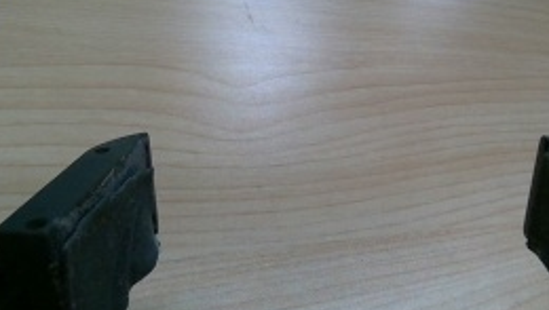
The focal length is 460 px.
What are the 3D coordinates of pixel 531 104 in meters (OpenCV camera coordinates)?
(0.123, -0.024, 0.213)

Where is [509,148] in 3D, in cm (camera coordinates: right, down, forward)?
(9.9, -0.3, 18.8)

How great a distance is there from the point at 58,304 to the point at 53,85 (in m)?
0.12

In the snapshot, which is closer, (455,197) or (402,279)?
(402,279)

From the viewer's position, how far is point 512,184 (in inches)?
6.79

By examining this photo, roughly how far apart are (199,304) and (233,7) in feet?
0.49

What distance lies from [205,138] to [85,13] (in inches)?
3.31

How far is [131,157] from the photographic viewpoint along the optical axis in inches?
3.38

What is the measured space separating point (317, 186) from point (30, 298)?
10.1 cm

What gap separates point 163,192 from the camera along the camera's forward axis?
0.14m

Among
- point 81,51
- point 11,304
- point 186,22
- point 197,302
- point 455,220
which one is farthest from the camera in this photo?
point 186,22

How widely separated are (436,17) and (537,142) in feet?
0.32

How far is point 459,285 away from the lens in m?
0.14

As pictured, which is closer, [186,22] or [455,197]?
[455,197]

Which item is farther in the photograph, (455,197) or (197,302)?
(455,197)

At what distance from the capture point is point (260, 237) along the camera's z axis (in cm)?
13.7

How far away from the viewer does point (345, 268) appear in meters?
0.14

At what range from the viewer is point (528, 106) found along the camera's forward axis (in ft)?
0.69

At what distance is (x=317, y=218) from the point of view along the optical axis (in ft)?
0.48

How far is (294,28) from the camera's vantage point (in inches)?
8.59

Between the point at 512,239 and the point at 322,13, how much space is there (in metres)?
0.14

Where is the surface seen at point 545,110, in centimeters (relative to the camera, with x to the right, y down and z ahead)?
(13.0, -2.1, 21.3)

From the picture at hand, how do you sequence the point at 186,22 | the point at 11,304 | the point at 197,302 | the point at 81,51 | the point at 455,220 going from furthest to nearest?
the point at 186,22 → the point at 81,51 → the point at 455,220 → the point at 197,302 → the point at 11,304
